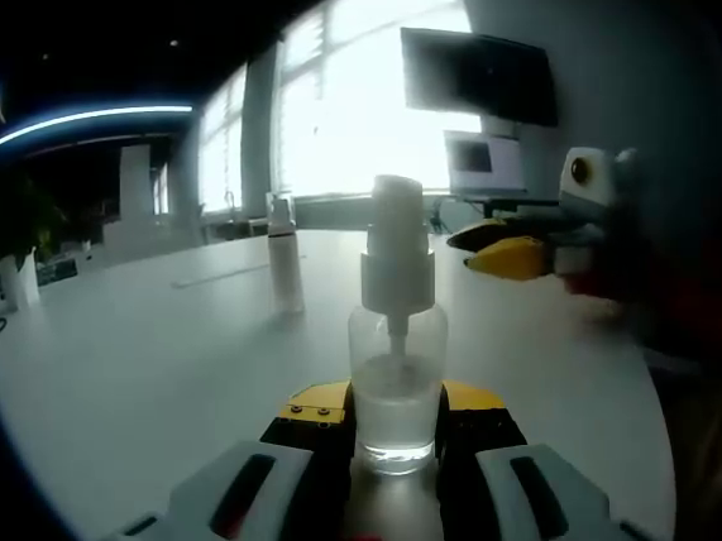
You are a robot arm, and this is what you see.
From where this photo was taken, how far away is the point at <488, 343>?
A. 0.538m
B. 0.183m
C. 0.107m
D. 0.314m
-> B. 0.183m
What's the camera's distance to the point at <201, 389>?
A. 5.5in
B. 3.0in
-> A. 5.5in
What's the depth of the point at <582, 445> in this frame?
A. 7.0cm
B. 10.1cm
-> A. 7.0cm
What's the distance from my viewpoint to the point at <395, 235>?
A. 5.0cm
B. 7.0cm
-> B. 7.0cm
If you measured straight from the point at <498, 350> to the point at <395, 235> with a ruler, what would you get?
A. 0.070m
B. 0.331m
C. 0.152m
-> C. 0.152m
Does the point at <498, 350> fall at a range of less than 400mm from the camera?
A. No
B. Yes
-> B. Yes
